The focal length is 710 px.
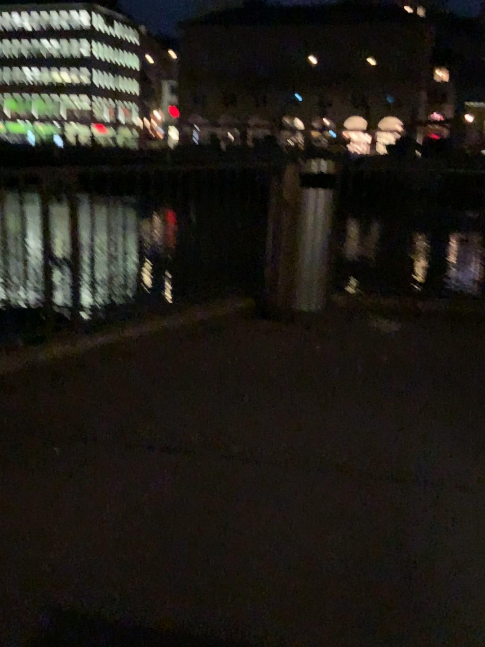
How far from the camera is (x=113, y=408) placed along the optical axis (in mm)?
3565

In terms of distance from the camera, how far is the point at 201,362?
4.28m

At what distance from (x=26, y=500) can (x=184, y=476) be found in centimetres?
61

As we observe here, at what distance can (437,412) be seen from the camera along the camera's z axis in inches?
144

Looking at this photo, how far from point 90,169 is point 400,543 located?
272cm

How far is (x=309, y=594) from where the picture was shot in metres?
2.18

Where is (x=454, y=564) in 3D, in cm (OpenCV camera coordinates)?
(67, 76, 232)

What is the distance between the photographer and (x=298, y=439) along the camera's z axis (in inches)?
128

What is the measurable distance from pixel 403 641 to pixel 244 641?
0.43 m

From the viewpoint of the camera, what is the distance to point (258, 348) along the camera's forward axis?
15.0 feet

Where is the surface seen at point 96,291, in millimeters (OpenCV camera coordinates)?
(-890, -198, 4329)

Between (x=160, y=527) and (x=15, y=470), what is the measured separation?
0.74 meters

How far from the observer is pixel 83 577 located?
2.24 meters

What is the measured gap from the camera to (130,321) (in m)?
4.67

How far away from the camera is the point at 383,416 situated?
3.58 metres

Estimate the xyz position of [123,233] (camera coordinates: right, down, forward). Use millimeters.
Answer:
(-742, -560, 4421)
